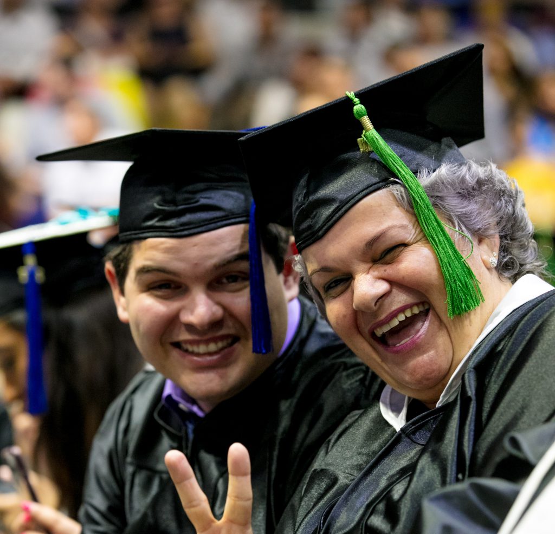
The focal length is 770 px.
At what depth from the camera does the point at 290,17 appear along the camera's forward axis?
6977 millimetres

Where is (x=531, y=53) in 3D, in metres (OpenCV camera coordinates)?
(2.18, -1.83, 6.60)

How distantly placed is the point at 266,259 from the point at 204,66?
5.22 metres

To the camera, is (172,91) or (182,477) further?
(172,91)

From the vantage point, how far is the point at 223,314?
1920mm

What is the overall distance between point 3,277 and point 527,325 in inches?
83.2

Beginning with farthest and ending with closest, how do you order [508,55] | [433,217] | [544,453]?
[508,55] → [433,217] → [544,453]

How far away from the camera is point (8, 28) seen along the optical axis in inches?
268

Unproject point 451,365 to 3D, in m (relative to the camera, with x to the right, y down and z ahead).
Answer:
(0.33, 0.19, 1.46)

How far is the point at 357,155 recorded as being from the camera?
1.54m

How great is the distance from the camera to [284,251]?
203 centimetres

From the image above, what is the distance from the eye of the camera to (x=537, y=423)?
1.18 m

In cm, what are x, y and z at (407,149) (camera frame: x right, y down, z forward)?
(26, -23, 154)

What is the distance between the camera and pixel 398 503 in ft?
4.33

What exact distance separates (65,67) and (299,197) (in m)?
5.57

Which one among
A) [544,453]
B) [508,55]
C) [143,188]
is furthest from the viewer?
[508,55]

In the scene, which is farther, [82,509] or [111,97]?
[111,97]

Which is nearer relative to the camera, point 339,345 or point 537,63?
point 339,345

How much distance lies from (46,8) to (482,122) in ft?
20.1

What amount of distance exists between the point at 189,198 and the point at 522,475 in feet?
3.67

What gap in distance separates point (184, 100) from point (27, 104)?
1367 mm

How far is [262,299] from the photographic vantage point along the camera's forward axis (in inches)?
72.1

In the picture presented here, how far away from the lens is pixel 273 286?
1934 millimetres
